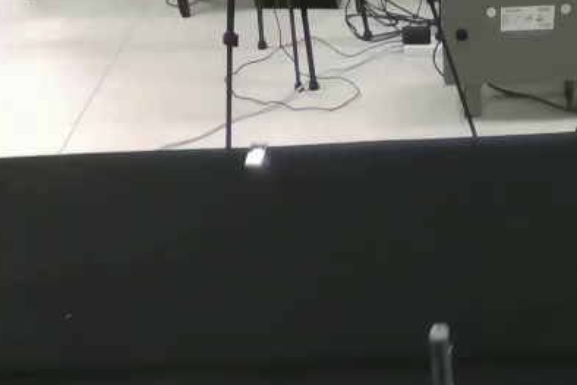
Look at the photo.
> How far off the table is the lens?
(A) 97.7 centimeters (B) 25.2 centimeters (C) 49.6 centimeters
(C) 49.6 centimeters
